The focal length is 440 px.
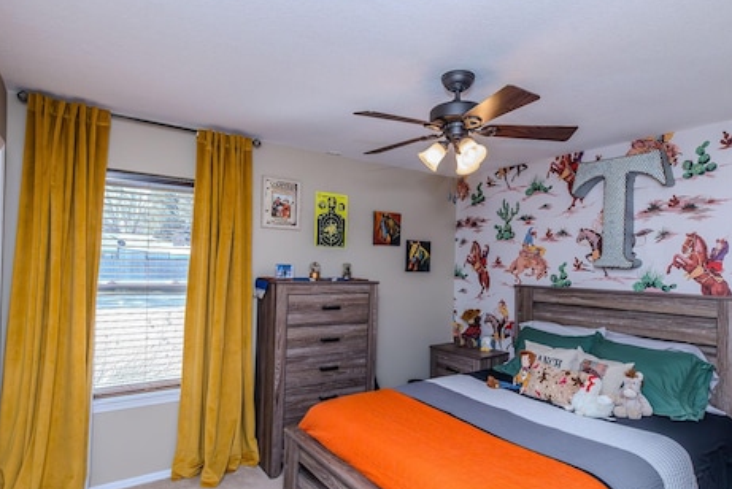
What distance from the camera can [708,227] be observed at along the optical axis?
2811mm

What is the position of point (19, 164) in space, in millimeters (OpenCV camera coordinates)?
(-1995, -456, 2584)

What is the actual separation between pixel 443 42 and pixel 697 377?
7.73 feet

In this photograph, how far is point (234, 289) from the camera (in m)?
3.12

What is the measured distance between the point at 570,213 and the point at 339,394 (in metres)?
2.33

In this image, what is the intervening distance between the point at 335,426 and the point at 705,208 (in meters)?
2.67

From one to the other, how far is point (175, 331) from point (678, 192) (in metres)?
3.57

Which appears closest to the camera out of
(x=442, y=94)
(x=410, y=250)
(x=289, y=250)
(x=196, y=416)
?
(x=442, y=94)

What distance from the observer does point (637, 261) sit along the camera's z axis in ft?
10.3

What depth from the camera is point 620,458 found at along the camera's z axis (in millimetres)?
1800

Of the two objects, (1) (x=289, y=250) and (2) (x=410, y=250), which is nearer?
(1) (x=289, y=250)

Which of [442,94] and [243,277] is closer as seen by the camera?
[442,94]

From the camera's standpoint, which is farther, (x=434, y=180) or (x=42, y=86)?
(x=434, y=180)

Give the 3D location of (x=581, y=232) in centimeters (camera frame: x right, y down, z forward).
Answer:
(170, -9, 348)

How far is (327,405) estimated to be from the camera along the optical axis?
2438 millimetres

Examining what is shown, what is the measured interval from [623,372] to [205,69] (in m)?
2.79

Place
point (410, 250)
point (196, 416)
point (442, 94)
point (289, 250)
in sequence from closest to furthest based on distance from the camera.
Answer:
point (442, 94) → point (196, 416) → point (289, 250) → point (410, 250)

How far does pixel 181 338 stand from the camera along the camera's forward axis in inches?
122

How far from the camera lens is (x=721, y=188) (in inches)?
109

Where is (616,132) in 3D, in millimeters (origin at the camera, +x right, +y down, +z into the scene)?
(1705, -755, 3038)

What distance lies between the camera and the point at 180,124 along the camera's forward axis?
3073mm

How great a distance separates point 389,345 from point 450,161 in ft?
6.14

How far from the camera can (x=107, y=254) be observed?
2876mm
